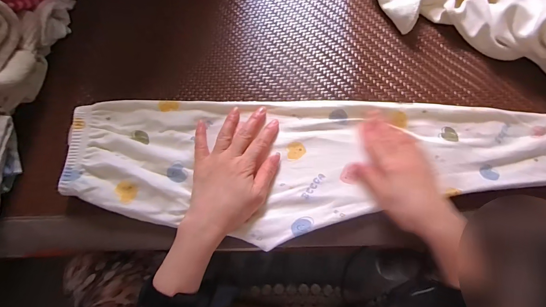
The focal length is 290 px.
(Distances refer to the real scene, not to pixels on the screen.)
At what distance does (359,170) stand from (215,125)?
0.20 m

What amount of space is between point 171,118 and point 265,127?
12.8cm

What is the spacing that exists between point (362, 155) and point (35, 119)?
0.44 meters

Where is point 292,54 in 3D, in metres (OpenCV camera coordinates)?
(0.032, -0.155, 0.451)

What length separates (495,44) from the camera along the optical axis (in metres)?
0.41

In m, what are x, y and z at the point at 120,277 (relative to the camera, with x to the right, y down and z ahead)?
(-0.217, 0.178, 0.428)

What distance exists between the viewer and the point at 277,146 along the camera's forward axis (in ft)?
1.28

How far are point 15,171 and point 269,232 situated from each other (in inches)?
12.72

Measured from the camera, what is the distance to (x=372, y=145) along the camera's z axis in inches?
14.82

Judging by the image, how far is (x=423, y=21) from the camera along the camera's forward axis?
45.8cm

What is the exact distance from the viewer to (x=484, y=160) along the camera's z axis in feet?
1.21

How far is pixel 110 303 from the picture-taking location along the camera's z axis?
411 mm

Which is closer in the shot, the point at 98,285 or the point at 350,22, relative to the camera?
the point at 98,285

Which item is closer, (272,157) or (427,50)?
(272,157)

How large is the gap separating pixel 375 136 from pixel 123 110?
340 millimetres

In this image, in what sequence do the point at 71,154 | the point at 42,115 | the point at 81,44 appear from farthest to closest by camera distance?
1. the point at 81,44
2. the point at 42,115
3. the point at 71,154

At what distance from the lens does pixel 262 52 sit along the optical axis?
450 mm

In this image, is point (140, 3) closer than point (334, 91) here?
No

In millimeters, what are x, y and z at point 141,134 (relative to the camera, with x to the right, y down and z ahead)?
(-175, -26, 400)

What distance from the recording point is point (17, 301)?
2.873ft

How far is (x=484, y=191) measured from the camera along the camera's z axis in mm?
359

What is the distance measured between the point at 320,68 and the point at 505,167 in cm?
29.2

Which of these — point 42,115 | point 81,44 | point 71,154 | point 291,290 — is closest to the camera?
point 71,154
